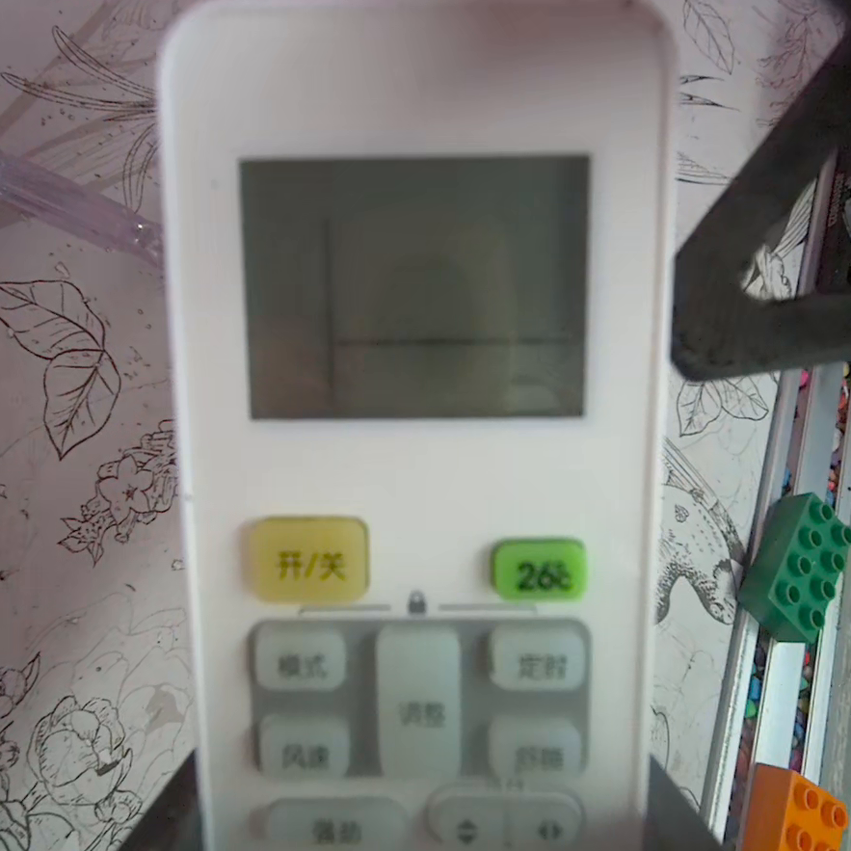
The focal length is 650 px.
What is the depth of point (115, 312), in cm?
25.3
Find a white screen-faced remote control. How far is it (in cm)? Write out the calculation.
Location: (414, 155)
Opposite edges: (181, 501), (656, 501)
Span in the image = 656 - 181 = 475 px
Real span ≈ 5.3 cm
Distance from the camera = focal length × real span / span in the image = 650 × 5.3 / 475 = 7.3 cm
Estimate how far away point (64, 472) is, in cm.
23.3
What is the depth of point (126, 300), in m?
0.26
